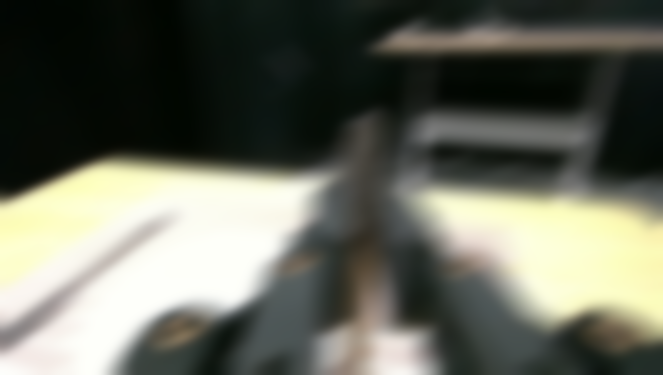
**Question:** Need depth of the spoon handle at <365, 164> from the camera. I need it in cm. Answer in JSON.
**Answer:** {"value_cm": 9.9}

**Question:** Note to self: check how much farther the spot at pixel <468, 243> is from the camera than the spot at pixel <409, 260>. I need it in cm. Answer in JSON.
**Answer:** {"value_cm": 26.2}

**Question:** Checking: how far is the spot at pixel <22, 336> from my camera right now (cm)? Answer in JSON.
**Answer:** {"value_cm": 26.5}

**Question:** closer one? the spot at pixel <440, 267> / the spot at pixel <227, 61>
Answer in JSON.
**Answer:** {"value": "spot at pixel <440, 267>"}

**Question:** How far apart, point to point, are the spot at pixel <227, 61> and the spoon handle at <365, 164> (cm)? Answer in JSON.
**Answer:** {"value_cm": 143.6}

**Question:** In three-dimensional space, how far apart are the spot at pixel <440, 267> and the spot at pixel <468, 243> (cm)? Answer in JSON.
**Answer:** {"value_cm": 29.4}

